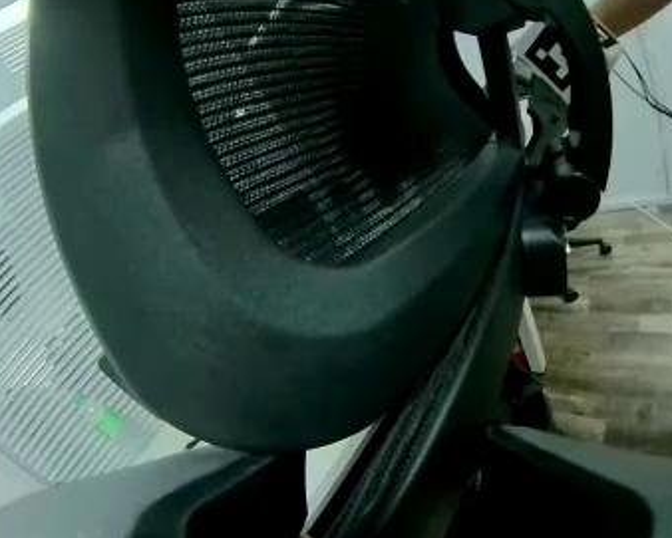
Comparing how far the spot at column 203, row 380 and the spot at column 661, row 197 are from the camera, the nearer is the spot at column 203, row 380.
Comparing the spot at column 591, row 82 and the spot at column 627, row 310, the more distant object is the spot at column 627, row 310.
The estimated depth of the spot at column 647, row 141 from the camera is 1044 millimeters.
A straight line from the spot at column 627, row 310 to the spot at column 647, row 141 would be 1028 millimeters long.
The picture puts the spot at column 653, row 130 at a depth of 989 millimeters.
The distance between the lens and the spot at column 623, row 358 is 774 millimeters.
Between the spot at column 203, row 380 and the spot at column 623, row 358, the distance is 1333 millimeters.
